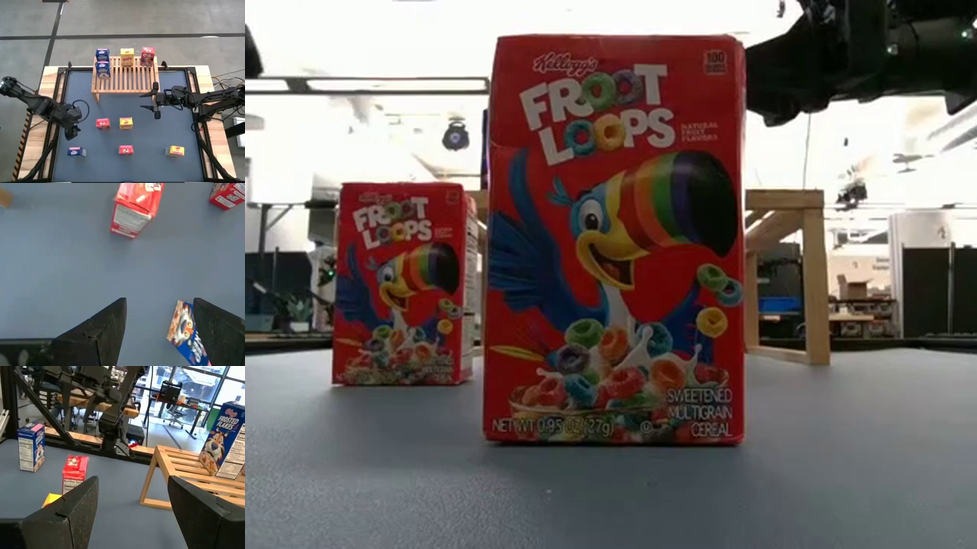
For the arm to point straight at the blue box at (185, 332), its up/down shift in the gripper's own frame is 10.1 cm down.
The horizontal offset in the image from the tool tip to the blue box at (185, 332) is 4.6 cm to the right.
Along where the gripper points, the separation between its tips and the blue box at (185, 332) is 9.7 cm.
